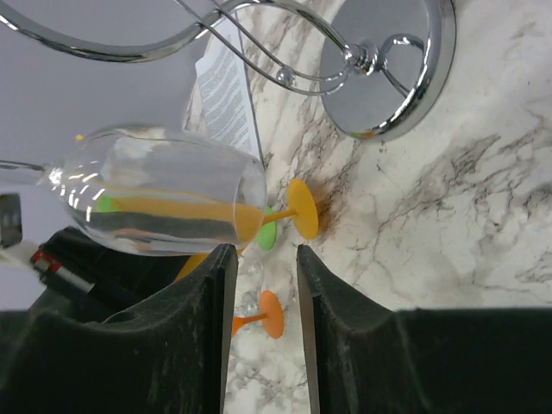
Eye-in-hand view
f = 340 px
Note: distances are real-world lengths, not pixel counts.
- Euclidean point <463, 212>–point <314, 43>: 26.4cm
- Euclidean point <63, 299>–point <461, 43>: 36.6cm
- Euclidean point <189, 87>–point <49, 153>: 38.7cm
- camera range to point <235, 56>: 57.3cm
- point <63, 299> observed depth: 26.4cm
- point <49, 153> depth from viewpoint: 82.5cm
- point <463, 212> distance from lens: 26.2cm
